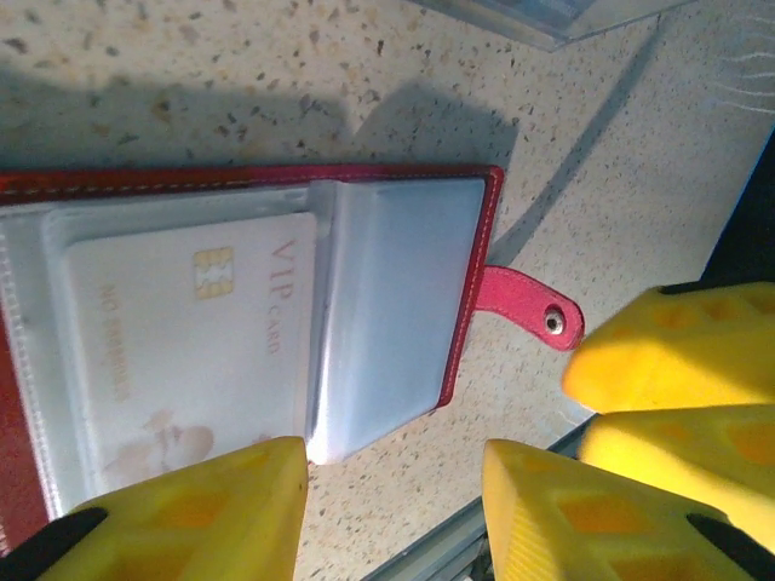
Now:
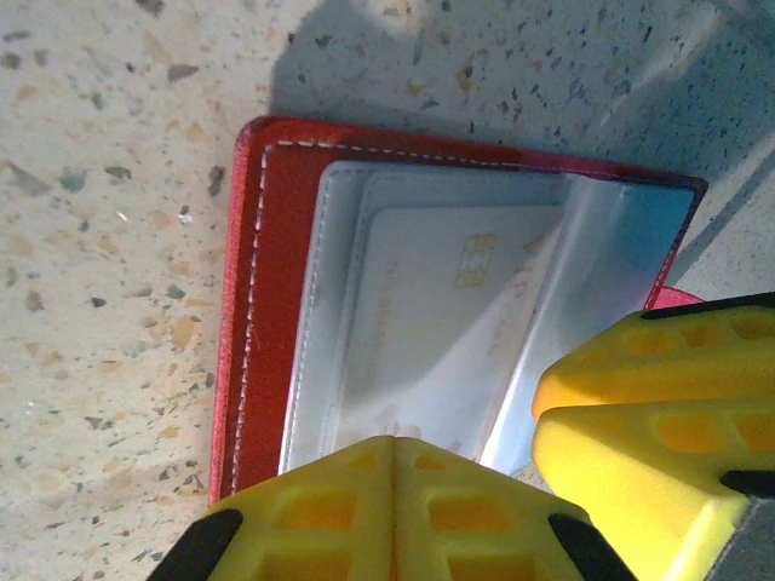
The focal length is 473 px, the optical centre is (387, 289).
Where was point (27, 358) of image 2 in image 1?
out of view
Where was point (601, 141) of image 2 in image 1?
[360, 145]
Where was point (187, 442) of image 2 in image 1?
out of view
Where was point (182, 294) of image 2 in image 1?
out of view
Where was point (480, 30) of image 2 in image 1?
[164, 68]
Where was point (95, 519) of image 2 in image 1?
out of view
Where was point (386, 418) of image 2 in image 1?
[158, 424]
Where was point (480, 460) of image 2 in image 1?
[308, 448]
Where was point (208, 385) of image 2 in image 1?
out of view
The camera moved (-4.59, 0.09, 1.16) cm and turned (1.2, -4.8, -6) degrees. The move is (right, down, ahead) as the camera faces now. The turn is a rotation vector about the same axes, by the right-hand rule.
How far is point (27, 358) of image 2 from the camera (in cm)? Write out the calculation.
Match in image 1: out of view, so can't triangulate
Depth by eye: about 6.2 cm
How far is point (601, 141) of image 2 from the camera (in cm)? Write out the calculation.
Match in image 1: (360, 145)
Lens distortion: small
Corrected for the turn = (360, 145) rotated by (-1.2, 4.8, 6) degrees = (414, 156)
Parallax in x = 414 - 601 = -187 px
Pixels from centre = 414 - 387 = 27 px
Depth = (focal length * move right - pixels from centre * move ahead) / parallax = (473 * (-4.59) - 27 * 1.16) / (-187) = (-2171.07 - 31.32) / (-187) = -2202.39 / (-187) = 11.8 cm
